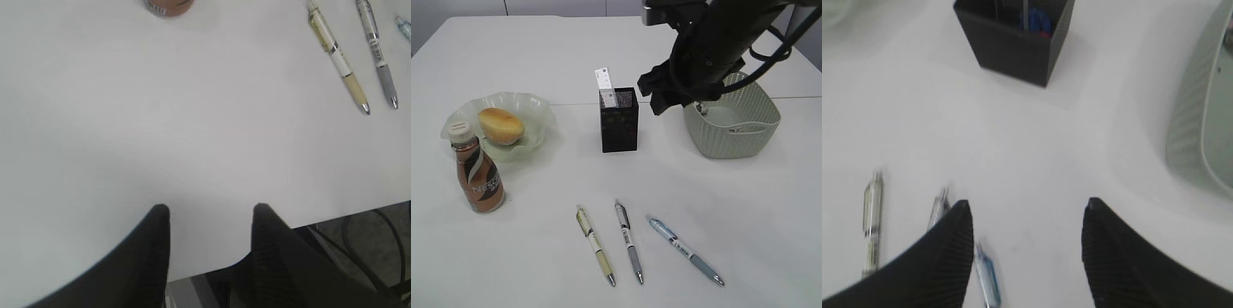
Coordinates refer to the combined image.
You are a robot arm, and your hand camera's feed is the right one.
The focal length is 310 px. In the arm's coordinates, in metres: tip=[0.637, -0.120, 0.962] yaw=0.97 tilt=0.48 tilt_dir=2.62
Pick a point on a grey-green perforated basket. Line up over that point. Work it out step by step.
Grey-green perforated basket: pixel (1201, 109)
Spot straight below the gripper: (1030, 178)
Gap right in the picture: about 0.119 m
Gap up in the picture: about 0.051 m
Picture right, in the arm's axes = (cos(yaw), sin(yaw)) = (cos(0.97), sin(0.97)) = (0.565, 0.825)
Picture up, in the arm's axes = (-sin(yaw), cos(yaw)) = (-0.825, 0.565)
Move = gap right * picture right + gap up * picture up = 0.119 * (0.565, 0.825) + 0.051 * (-0.825, 0.565) = (0.025, 0.127) m
Target = tip + move = (0.637, -0.120) + (0.025, 0.127) = (0.662, 0.007) m
Distance to move = sqrt(0.025^2 + 0.127^2) = 0.129 m
Lined up to begin with (within 0.02 m)? 0.129 >= 0.02, so no
